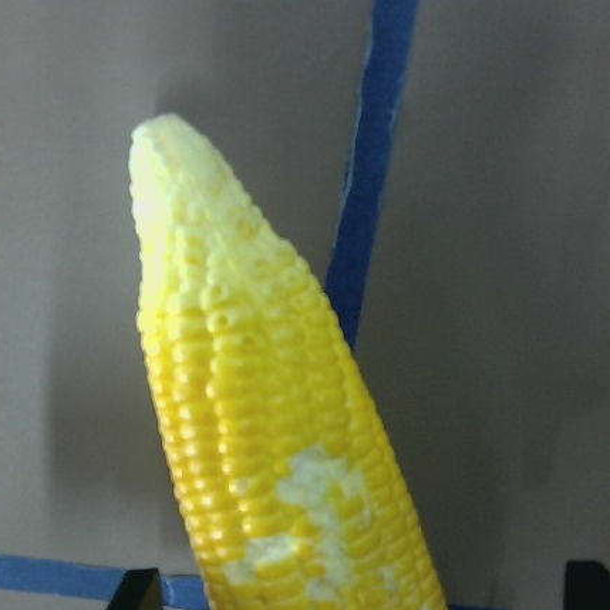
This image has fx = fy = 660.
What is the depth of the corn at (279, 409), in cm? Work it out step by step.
Physical size ~ 4.2 cm
Endpoints: (165, 448), (361, 382)
Size in the image = sqrt((361 - 165)**2 + (448 - 382)**2) = 207 px
Distance from the camera = focal length * physical size / size in the image = 660 * 4.2 / 207 = 13.4 cm
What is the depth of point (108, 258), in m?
0.160
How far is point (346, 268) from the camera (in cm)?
16.4
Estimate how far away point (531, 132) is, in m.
0.160
